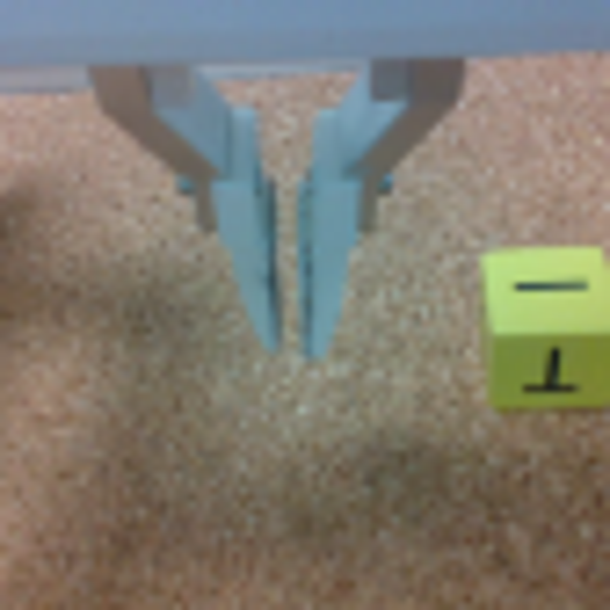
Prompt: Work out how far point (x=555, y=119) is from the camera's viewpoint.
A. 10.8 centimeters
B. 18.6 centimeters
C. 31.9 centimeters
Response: C

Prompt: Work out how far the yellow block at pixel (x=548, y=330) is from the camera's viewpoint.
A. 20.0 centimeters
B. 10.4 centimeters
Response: A

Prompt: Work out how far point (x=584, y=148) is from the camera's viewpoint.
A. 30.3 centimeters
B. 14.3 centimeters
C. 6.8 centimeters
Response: A

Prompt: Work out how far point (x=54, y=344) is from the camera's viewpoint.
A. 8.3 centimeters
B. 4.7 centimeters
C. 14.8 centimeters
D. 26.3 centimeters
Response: D

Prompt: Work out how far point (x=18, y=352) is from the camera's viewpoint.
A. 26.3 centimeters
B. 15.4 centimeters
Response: A

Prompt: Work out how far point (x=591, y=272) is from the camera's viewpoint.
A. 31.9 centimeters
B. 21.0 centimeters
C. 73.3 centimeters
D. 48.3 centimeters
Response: B

